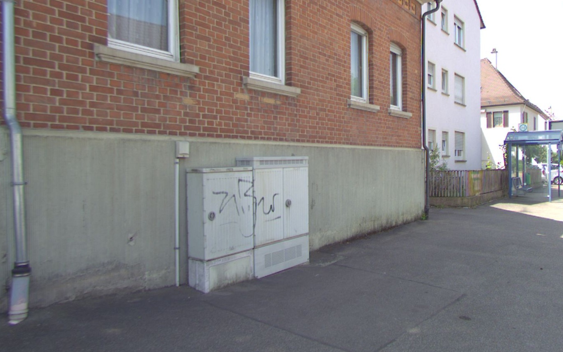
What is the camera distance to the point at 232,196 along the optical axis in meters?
4.83

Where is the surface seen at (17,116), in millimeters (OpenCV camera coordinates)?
(-2154, -476, 3521)

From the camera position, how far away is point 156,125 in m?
4.58

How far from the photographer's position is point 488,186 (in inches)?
603

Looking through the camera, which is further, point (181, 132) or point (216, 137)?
point (216, 137)

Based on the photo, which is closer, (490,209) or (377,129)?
(377,129)

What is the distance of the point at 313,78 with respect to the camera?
22.0 feet

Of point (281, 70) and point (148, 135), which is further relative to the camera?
point (281, 70)

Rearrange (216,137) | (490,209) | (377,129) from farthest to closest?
(490,209) → (377,129) → (216,137)

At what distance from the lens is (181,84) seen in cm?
480

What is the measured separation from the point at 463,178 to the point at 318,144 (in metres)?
8.64

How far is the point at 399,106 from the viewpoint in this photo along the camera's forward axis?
9609 millimetres

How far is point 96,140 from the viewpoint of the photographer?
401 centimetres

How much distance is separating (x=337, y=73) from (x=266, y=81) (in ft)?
5.64

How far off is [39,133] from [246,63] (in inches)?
120

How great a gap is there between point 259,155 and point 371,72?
412 cm

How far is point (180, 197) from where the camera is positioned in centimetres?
474

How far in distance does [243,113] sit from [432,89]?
12.7 meters

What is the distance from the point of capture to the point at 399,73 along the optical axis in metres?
9.62

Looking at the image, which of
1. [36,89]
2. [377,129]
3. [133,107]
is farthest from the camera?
[377,129]

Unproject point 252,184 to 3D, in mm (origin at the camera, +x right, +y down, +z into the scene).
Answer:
(-354, 103, 5126)

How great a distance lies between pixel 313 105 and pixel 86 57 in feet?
11.9

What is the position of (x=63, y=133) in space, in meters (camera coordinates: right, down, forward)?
(-1.93, -0.36, 3.79)
